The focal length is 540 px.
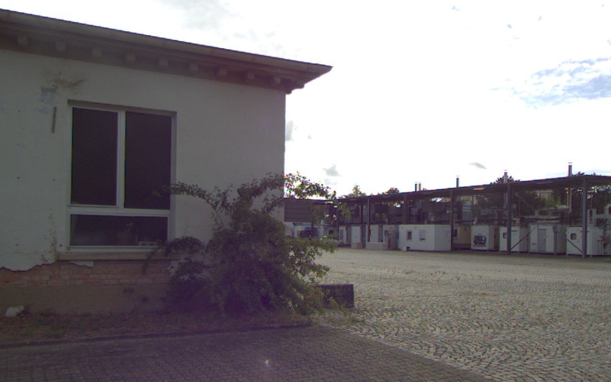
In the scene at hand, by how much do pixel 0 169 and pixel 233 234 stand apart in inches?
135

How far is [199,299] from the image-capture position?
8.75m

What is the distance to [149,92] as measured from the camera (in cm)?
858

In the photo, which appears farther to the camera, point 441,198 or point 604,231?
point 441,198

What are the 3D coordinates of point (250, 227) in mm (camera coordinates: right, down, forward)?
(-838, 536, 8006)

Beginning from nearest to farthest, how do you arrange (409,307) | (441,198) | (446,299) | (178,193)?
(178,193) < (409,307) < (446,299) < (441,198)

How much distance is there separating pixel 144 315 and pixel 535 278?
14685 millimetres

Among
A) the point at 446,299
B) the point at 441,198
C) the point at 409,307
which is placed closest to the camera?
the point at 409,307

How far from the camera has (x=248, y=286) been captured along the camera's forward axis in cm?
787

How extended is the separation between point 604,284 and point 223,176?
12.8 m

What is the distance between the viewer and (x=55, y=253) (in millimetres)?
7641

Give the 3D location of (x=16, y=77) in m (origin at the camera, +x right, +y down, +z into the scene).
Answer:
(-4.15, -1.56, 7.57)

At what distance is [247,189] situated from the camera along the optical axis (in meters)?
8.54

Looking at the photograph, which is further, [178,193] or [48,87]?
[178,193]

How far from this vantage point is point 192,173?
8.83 metres

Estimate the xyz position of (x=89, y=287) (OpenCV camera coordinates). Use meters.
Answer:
(-3.26, 1.39, 7.84)

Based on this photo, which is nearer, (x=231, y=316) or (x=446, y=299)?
(x=231, y=316)

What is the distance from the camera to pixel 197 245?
28.8 feet

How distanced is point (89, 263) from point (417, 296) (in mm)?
7088

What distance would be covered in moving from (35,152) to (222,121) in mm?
2981

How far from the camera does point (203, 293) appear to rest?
8.53 metres

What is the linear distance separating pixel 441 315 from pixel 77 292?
590cm

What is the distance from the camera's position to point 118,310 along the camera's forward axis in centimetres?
802
